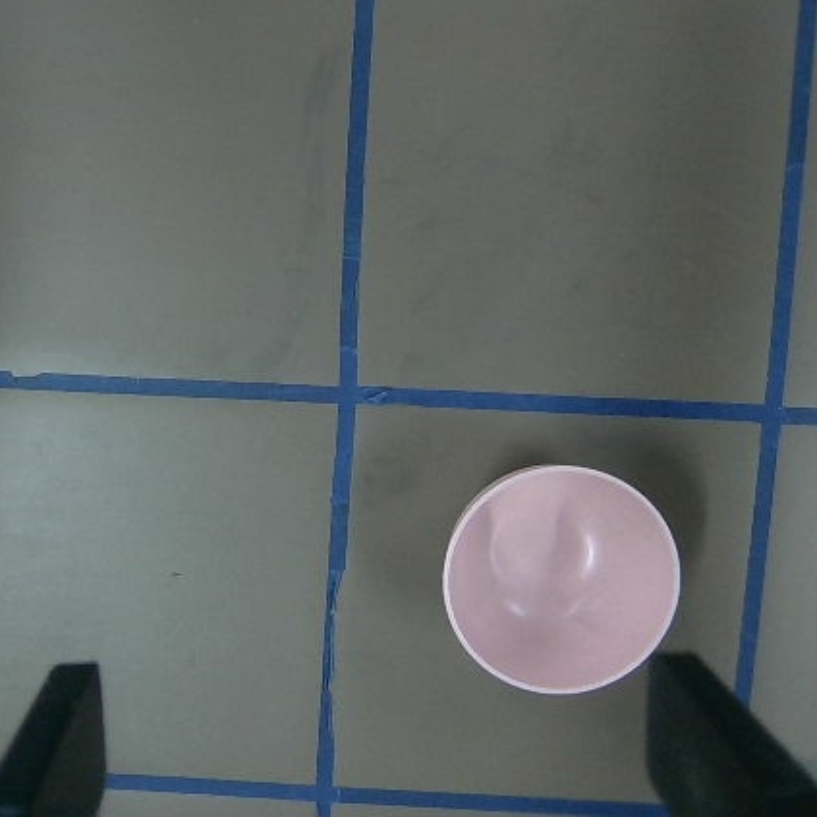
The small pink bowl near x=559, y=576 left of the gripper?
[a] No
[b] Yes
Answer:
a
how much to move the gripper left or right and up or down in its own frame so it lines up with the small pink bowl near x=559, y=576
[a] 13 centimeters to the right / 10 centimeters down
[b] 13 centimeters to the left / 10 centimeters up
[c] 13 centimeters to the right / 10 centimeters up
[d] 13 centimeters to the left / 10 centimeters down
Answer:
a
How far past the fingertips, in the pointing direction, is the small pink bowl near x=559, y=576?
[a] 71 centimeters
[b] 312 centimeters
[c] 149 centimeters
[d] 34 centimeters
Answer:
d
